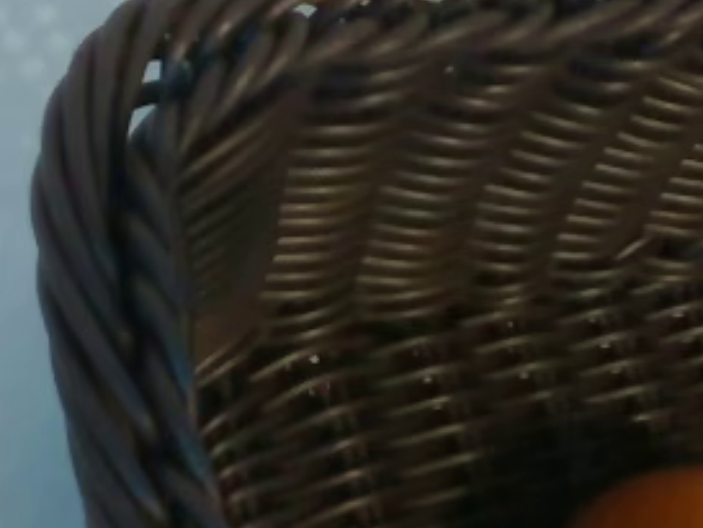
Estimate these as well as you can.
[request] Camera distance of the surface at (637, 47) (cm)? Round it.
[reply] Looks like 11 centimetres.
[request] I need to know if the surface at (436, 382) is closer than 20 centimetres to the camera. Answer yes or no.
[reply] Yes.
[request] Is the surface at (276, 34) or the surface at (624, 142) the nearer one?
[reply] the surface at (276, 34)
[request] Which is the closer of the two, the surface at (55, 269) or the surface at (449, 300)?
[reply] the surface at (55, 269)
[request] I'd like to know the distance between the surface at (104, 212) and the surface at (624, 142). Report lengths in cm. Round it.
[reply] About 5 centimetres, straight-line.
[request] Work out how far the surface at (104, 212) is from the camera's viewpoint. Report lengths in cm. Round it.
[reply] About 10 centimetres from the camera.
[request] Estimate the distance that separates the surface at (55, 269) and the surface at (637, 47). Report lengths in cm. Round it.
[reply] Estimated: 5 centimetres.
